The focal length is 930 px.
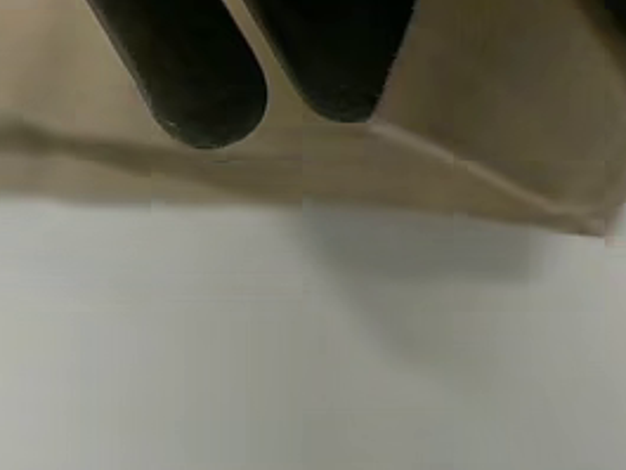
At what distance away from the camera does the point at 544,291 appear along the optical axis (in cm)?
24.9

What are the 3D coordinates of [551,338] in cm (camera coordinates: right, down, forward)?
(6.4, 2.8, 24.5)

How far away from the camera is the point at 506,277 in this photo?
0.831 feet

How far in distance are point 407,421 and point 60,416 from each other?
4.22 inches

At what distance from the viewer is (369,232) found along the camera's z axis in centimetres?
27.3

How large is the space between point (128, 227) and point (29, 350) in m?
0.048

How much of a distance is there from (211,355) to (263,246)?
35 millimetres

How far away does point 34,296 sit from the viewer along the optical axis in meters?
0.311

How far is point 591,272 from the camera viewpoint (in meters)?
0.245

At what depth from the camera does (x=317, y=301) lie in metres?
0.275

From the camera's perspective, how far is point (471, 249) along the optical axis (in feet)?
0.850

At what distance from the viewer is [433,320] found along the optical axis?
10.20 inches

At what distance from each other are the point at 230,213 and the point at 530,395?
0.107m

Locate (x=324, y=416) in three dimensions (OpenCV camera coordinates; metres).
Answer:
(0.004, 0.050, 0.266)
